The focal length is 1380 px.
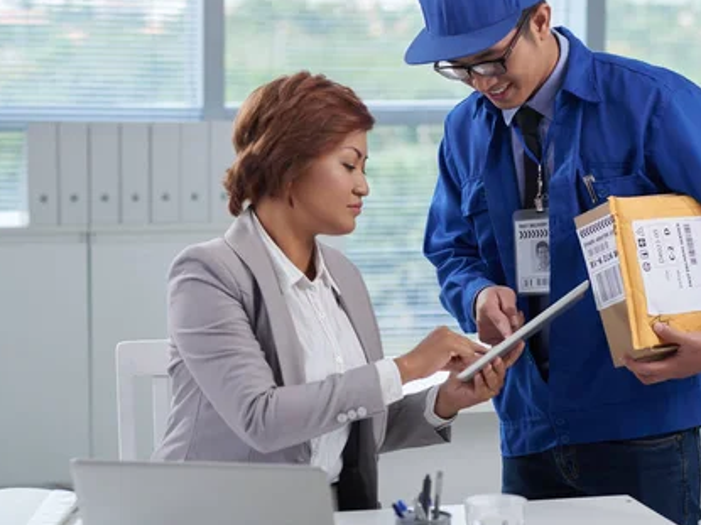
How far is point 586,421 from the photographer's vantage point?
6.99 feet

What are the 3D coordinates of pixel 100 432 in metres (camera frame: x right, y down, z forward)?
(-0.82, 0.56, 4.50)

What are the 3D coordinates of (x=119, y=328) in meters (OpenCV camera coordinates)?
(-0.75, 0.21, 4.48)

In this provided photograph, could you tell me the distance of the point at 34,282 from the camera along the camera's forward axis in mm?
4440

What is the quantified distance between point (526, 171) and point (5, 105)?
10.6 ft

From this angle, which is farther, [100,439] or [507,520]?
[100,439]

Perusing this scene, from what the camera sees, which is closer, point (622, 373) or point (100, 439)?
point (622, 373)

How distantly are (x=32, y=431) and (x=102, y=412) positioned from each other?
230 millimetres

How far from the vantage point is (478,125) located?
2.28 meters

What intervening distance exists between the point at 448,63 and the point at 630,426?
2.03 ft

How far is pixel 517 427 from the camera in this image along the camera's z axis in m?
2.23

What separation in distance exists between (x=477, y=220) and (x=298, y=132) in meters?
0.41

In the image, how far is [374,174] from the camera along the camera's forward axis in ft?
18.1

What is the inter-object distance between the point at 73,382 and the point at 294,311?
257 centimetres

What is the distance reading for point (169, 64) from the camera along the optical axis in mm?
5180

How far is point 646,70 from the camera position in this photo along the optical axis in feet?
7.05

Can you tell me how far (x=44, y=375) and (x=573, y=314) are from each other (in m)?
2.69

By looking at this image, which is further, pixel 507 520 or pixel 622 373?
pixel 622 373

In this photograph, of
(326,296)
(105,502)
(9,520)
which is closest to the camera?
(105,502)

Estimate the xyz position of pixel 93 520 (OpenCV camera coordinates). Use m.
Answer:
(-0.29, 0.29, 1.54)

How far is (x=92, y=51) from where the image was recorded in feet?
16.7

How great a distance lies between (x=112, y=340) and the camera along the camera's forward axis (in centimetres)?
449

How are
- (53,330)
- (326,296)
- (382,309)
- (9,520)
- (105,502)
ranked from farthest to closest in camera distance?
(382,309) > (53,330) > (326,296) > (9,520) > (105,502)
